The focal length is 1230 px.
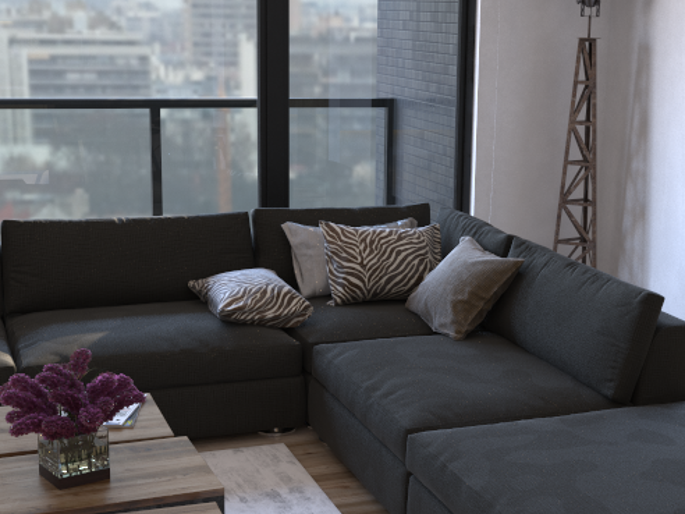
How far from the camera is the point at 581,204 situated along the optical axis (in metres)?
5.72

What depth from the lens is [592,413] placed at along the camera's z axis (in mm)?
3631

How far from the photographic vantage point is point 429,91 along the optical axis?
578 cm

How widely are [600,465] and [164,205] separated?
2.88 m

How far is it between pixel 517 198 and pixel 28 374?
267 centimetres

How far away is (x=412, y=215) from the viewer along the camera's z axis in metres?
5.27

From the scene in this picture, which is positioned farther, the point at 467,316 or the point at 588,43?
the point at 588,43

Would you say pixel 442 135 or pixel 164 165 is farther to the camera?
pixel 442 135

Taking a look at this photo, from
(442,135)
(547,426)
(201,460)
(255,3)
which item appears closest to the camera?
(201,460)

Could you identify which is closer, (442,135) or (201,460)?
(201,460)

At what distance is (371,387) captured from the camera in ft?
12.7

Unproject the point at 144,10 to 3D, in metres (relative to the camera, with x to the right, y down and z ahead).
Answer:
(-0.83, -1.03, 5.31)

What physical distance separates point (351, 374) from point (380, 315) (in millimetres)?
655

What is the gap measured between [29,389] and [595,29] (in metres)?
3.70

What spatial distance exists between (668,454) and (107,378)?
146 centimetres

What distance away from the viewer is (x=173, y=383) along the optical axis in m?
4.30

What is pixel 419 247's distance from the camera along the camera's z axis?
4.91 meters

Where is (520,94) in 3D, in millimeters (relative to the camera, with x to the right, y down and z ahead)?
(843, -774, 5830)

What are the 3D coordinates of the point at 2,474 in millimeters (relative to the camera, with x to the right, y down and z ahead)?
(-844, 542, 3155)

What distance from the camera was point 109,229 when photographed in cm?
489

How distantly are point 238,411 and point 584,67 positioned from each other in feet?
7.97

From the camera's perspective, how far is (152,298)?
16.1 feet

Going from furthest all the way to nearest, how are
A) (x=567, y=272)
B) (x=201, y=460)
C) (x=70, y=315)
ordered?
(x=70, y=315), (x=567, y=272), (x=201, y=460)
